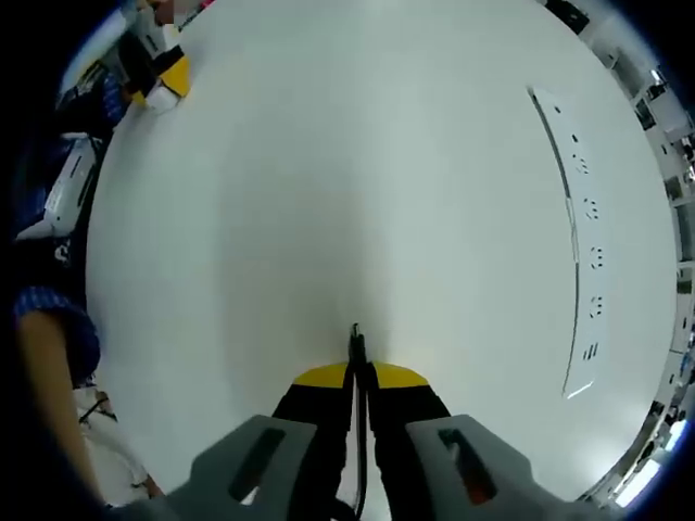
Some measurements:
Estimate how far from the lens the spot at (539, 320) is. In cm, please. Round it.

13 centimetres

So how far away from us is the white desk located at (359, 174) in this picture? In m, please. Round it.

0.13 metres

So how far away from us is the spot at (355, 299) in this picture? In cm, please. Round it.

13 centimetres

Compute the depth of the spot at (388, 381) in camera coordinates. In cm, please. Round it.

10 centimetres

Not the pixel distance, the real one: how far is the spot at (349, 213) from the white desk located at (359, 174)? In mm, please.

26 millimetres

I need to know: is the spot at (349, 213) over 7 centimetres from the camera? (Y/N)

Y

